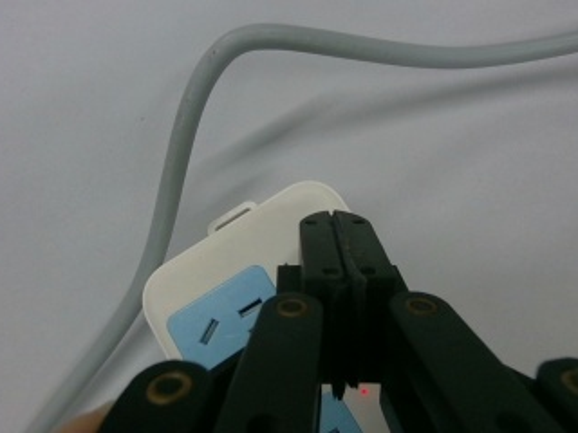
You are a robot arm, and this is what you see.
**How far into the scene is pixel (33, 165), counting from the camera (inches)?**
6.6 in

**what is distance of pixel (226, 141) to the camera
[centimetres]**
16.0 cm

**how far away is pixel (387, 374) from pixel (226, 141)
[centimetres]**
11.4 cm

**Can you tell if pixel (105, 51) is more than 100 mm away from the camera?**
yes

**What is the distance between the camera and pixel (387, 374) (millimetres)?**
75 mm

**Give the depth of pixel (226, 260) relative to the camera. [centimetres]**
12.2 cm

